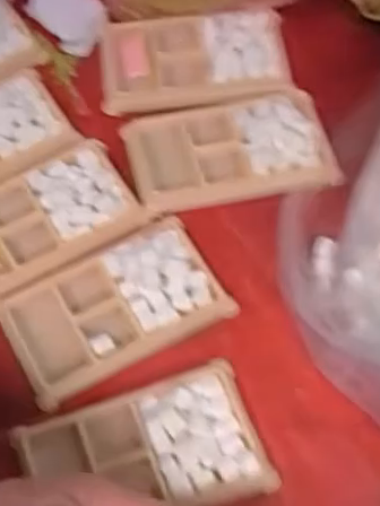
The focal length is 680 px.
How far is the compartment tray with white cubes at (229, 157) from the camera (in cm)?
47.3
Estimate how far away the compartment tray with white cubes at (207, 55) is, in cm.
51.1
